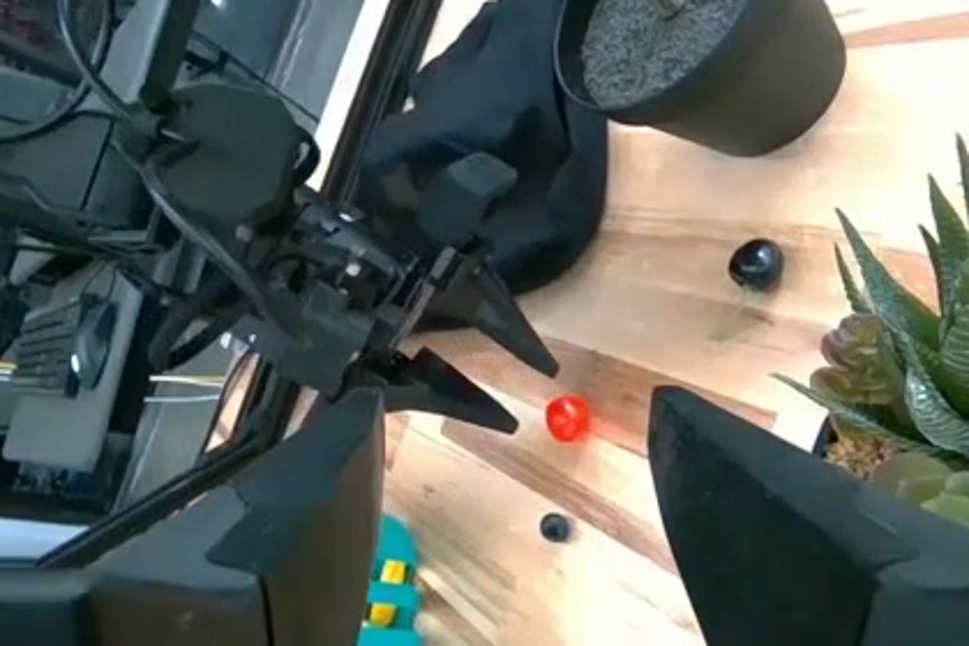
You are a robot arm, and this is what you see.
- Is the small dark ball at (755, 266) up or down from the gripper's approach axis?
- down
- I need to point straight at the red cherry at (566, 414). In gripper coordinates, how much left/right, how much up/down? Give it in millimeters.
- right by 49 mm / down by 151 mm
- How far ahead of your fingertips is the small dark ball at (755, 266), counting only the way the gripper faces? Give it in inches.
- 9.1 in
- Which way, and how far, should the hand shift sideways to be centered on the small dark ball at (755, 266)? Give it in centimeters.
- right by 12.8 cm
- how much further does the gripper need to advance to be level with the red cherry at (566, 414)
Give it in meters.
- 0.263 m
